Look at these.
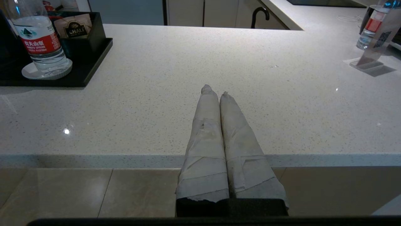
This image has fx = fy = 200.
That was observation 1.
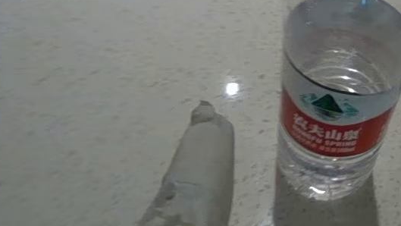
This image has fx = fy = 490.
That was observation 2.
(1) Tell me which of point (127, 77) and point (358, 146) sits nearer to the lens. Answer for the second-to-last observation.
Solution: point (358, 146)
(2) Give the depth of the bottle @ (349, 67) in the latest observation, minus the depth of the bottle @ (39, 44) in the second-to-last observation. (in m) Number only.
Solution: -0.202
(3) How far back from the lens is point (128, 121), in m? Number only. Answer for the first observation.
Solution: 0.380
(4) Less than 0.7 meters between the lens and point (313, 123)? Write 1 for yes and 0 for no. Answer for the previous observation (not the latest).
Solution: 1
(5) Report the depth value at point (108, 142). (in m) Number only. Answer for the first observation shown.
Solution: 0.341
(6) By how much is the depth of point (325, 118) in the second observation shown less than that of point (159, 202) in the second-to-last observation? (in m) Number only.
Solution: 0.913
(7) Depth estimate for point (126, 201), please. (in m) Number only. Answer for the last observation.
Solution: 0.323
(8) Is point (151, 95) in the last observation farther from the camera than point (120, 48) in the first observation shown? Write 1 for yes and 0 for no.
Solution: 0
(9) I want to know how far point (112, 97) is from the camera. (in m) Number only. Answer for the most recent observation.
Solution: 0.372
